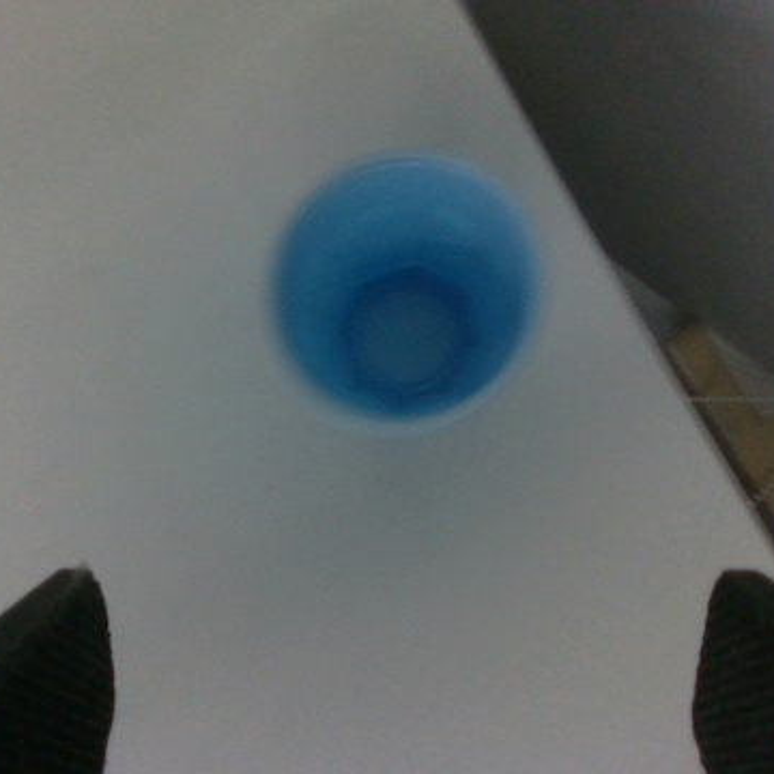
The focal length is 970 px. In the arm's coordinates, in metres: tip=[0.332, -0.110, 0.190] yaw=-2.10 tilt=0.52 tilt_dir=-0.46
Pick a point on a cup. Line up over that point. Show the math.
Cup: at (407, 291)
Going straight down, the gripper lands at: (393, 594)
Error right in the image ≈ 0.006 m
Error up in the image ≈ 0.097 m
Image right, in the arm's axes = (cos(yaw), sin(yaw)) = (cos(-2.10), sin(-2.10)) = (-0.505, -0.863)
Image up, in the arm's axes = (-sin(yaw), cos(yaw)) = (0.863, -0.505)
Move = error right × image right + error up × image up = 0.006 × (-0.505, -0.863) + 0.097 × (0.863, -0.505) = (0.081, -0.054) m
Goal = tip + move = (0.332, -0.110) + (0.081, -0.054) = (0.413, -0.164) m
Length of the move = √(0.081² + (-0.054)²) = 0.097 m
Lined up already (within 0.02 m)? 0.097 ≥ 0.02, so no
